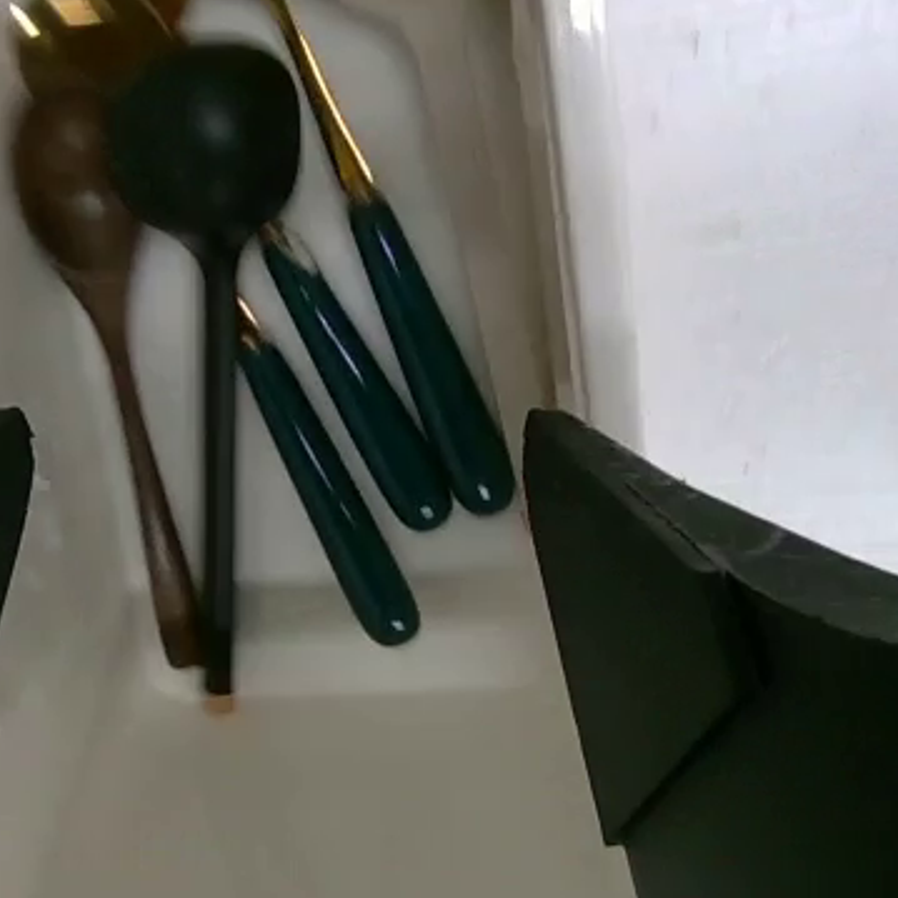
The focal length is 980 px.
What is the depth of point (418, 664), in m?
0.263
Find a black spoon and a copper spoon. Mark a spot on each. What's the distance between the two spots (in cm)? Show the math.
Black spoon: at (203, 133), depth ~ 21.1 cm
Copper spoon: at (76, 211), depth ~ 22.7 cm
Gap across the image ~ 3.5 cm
Depth gap = 22.7 - 21.1 = 1.6 cm
Total distance = sqrt(gap across the image**2 + depth gap**2) = sqrt(3.5**2 + 1.6**2) = 3.8 cm
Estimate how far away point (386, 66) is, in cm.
23.1
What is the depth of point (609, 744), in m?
0.107
